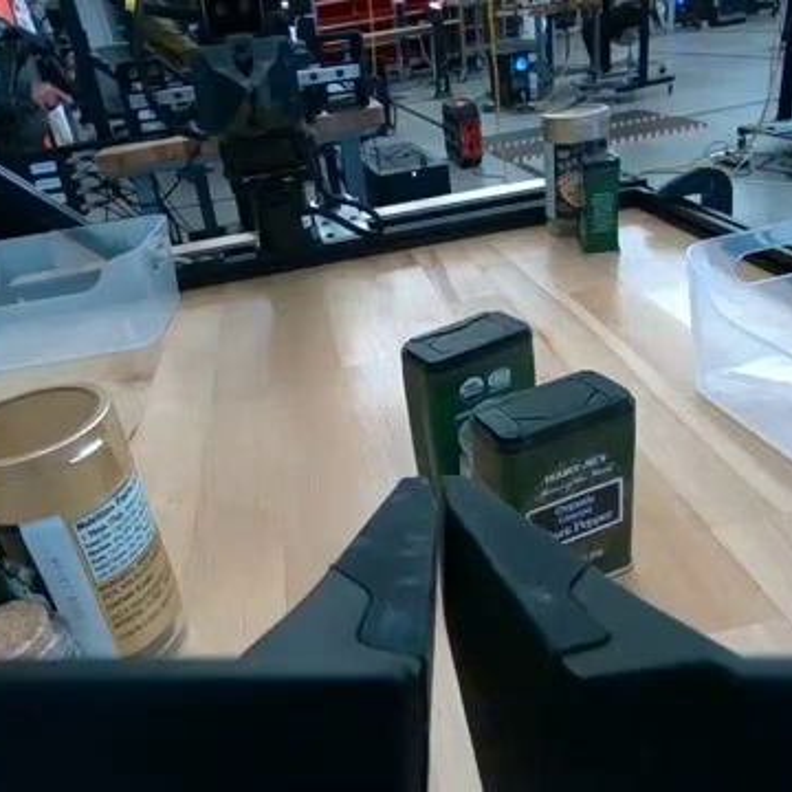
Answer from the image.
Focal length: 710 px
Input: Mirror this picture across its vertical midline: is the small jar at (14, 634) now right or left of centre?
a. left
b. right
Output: b. right
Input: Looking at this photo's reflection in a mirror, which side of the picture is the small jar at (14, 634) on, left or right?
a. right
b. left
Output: a. right
